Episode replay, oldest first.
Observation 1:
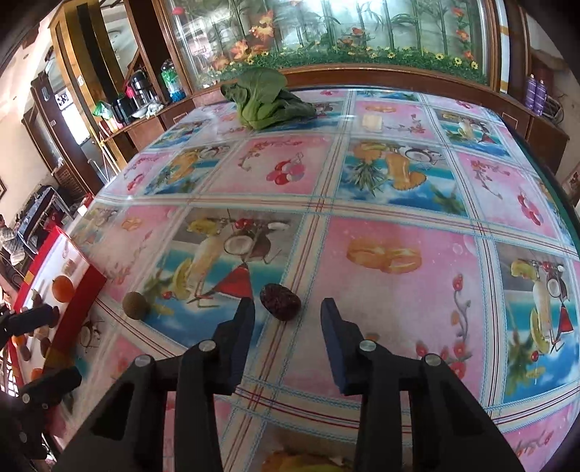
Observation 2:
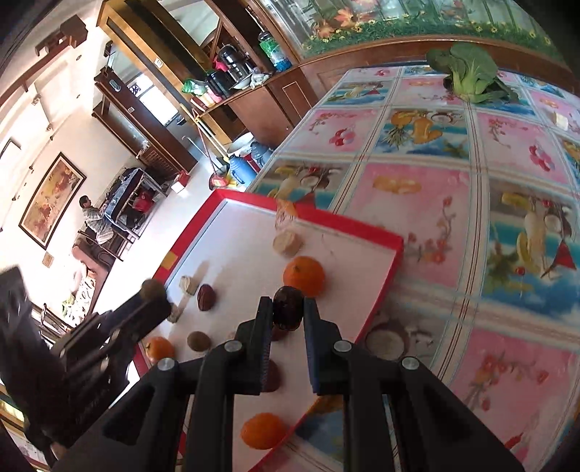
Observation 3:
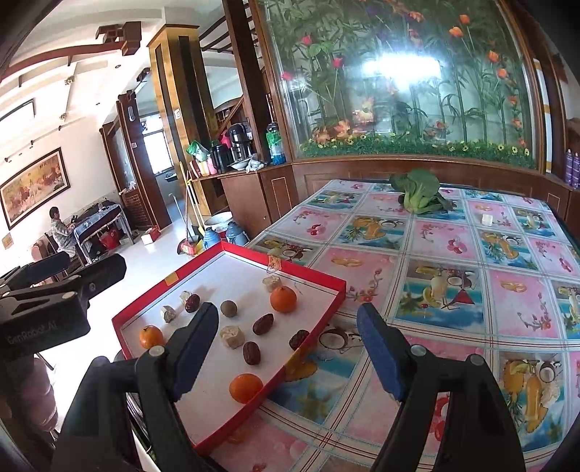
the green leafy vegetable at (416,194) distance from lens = 42.2 cm.
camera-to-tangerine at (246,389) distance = 16.6 cm.
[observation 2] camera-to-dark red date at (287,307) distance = 11.9 cm.
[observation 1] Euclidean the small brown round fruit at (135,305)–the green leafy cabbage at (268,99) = 30.7 cm.
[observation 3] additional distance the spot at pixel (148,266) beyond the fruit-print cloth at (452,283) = 195.3 cm.
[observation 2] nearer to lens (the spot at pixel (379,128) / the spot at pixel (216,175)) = The spot at pixel (379,128).
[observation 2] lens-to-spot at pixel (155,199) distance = 341.4 cm.
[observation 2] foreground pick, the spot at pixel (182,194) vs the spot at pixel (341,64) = The spot at pixel (341,64).
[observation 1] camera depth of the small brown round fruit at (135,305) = 14.0 cm.
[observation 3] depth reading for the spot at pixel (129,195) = 333.7 cm.
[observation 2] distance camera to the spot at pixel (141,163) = 372.1 cm.
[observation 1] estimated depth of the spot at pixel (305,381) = 10.5 cm.
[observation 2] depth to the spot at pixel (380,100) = 30.7 cm.
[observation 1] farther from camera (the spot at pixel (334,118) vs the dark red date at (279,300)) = The spot at pixel (334,118).
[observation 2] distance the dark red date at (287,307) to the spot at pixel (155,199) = 412.9 cm.
